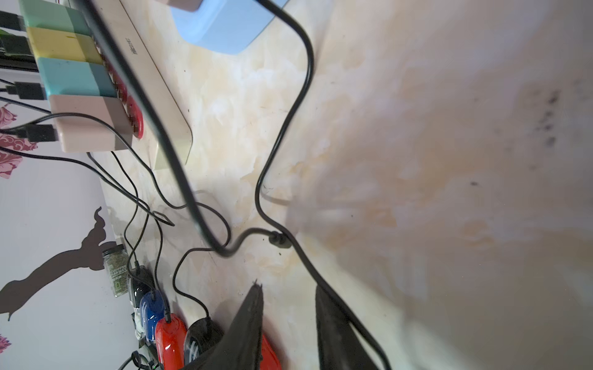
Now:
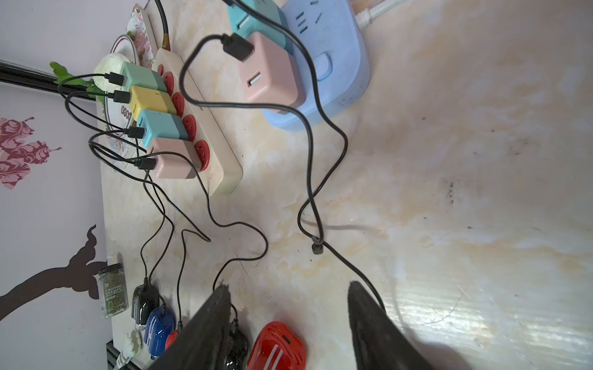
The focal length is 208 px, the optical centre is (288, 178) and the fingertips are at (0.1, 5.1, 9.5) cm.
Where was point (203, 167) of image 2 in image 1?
[138, 132]
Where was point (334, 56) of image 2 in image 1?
out of view
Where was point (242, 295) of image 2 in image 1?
[215, 288]
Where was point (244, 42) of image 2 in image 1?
out of view
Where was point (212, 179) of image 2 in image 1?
[150, 148]
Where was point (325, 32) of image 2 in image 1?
out of view
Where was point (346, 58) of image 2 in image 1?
out of view
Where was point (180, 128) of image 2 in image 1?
[103, 81]
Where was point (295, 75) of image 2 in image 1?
out of view
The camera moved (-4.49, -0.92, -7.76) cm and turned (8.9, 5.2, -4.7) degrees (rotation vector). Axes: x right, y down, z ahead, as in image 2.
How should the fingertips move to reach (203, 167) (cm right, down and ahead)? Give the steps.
In image 1: (138, 132)
Lens distortion: small
With the camera's turn undone = (138, 132) rotated by (-8.9, -5.2, 4.7) degrees = (115, 150)
Shift in x = 115 - 203 = -88 px
Pixels from centre = 115 - 288 = -173 px
Depth = (focal length · move right - pixels from centre · move ahead) / shift = (208 · (-4.49) - (-173) · (-7.76)) / (-88) = (-933.92 - 1342.48) / (-88) = -2276.4 / (-88) = 25.9 cm
Right of the camera = (x - centre x) · depth / focal length = (203 - 288) · 25.9 / 208 = -10.6 cm
Down from the camera = (y - centre y) · depth / focal length = (167 - 178) · 25.9 / 208 = -1.4 cm
From the fingertips = (right, down, depth) - fingertips = (-10.6, -1.4, 25.9) - (0.1, 5.1, 9.5) = (-10.7, -6.5, 16.4) cm
Between the fingers? no
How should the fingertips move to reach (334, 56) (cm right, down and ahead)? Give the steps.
In image 1: out of view, so can't triangulate
Depth by eye ≈ 15.7 cm
Right of the camera ≈ 3.4 cm
Down from the camera ≈ -8.6 cm
From the fingertips = (right, down, depth) - fingertips = (3.4, -8.6, 15.7) - (0.1, 5.1, 9.5) = (3.3, -13.7, 6.2) cm
Between the fingers? no
